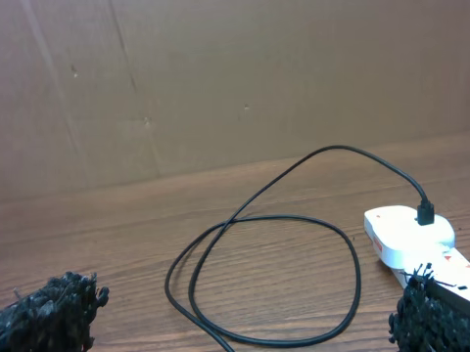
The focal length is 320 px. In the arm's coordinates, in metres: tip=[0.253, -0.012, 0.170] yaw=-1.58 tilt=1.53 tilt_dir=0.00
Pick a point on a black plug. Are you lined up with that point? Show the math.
Black plug: at (426, 206)
Going straight down, the gripper lands: below the image
Gap right in the image ≈ 0.150 m
Gap up in the image ≈ 0.186 m
Image right, in the arm's axes = (cos(yaw), sin(yaw)) = (cos(-1.58), sin(-1.58)) = (-0.009, -1.000)
Image up, in the arm's axes = (-sin(yaw), cos(yaw)) = (1.000, -0.009)
Move = gap right × image right + gap up × image up = 0.150 × (-0.009, -1.000) + 0.186 × (1.000, -0.009) = (0.185, -0.152) m
Target = tip + move = (0.253, -0.012) + (0.185, -0.152) = (0.438, -0.164) m
Length of the move = √(0.185² + (-0.152)²) = 0.239 m
Lined up (within 0.02 m)? 0.239 ≥ 0.02, so no
